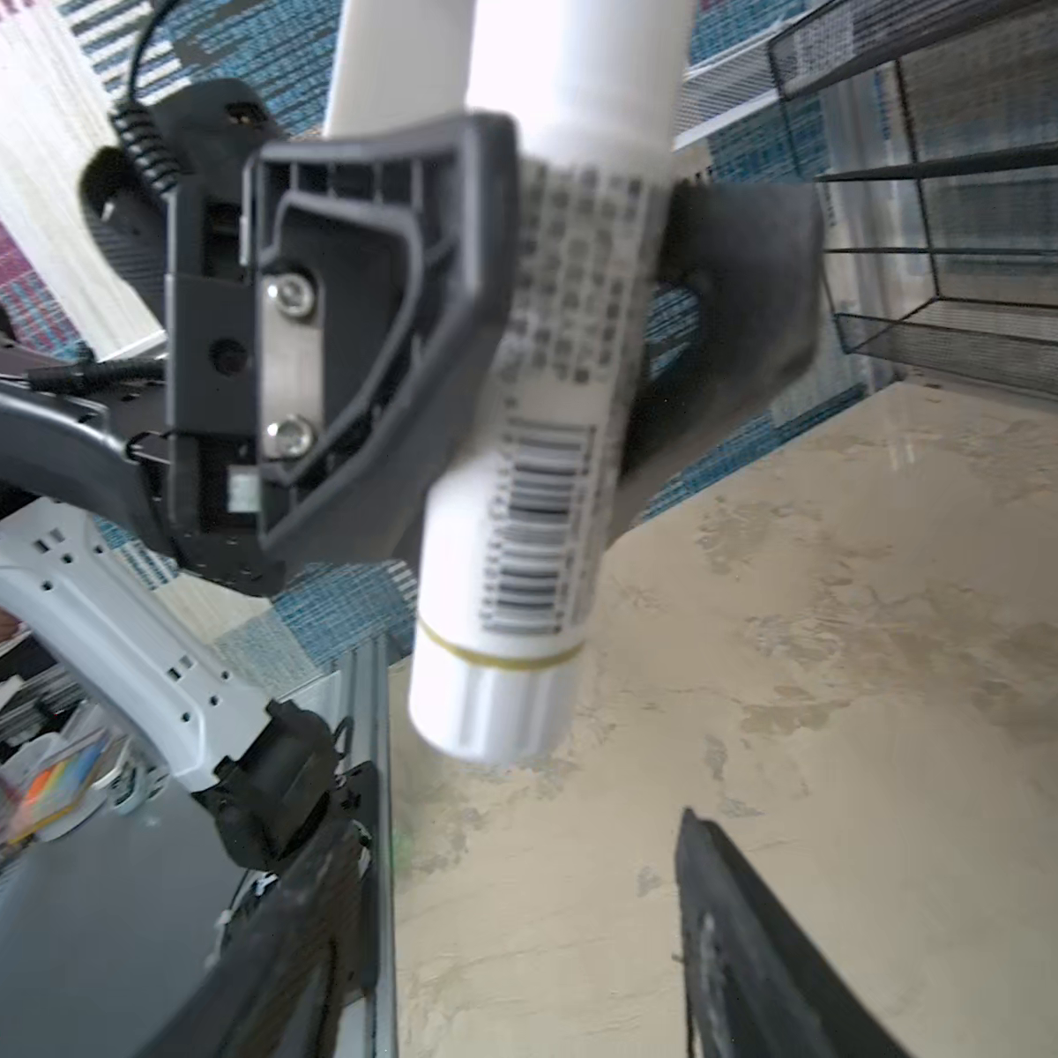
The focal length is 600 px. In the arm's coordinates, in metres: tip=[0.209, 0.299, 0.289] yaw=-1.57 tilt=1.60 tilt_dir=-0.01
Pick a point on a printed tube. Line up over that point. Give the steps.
Printed tube: pixel (544, 439)
Going straight down, the gripper lands at: (513, 861)
Offset right in the image ≈ 0.029 m
Offset up in the image ≈ -0.001 m
Image right, in the arm's axes = (cos(yaw), sin(yaw)) = (cos(-1.57), sin(-1.57)) = (0.001, -1.000)
Image up, in the arm's axes = (-sin(yaw), cos(yaw)) = (1.000, 0.001)
Move = offset right × image right + offset up × image up = 0.029 × (0.001, -1.000) + (-0.001) × (1.000, 0.001) = (-0.001, -0.029) m
New position = tip + move = (0.209, 0.299) + (-0.001, -0.029) = (0.208, 0.270) m
Length of the move = √((-0.001)² + (-0.029)²) = 0.029 m
Lined up to begin with (within 0.02 m)? 0.029 ≥ 0.02, so no
